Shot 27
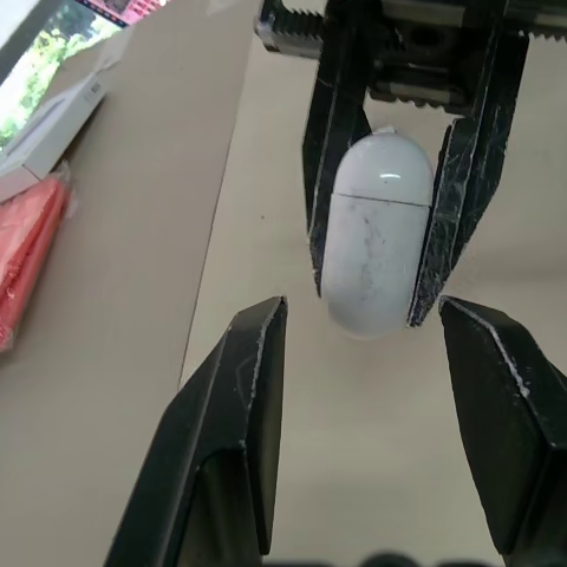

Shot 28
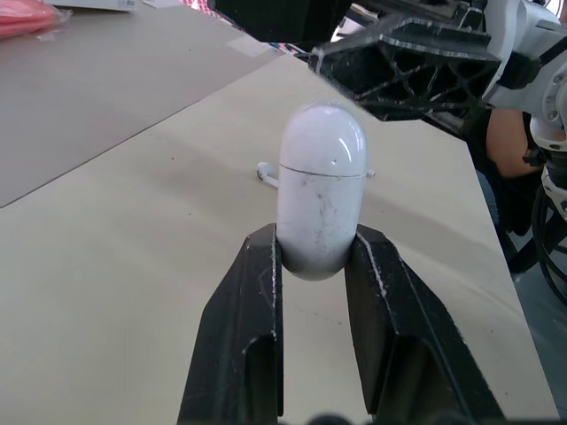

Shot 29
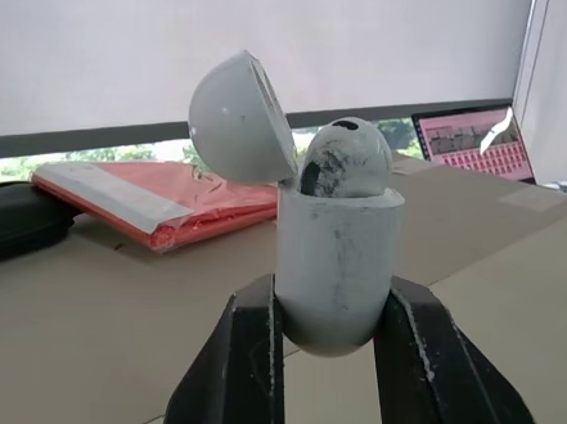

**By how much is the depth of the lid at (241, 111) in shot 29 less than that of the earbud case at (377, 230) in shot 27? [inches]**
0.9 inches

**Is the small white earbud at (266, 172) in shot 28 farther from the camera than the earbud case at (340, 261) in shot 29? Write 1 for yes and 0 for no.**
1

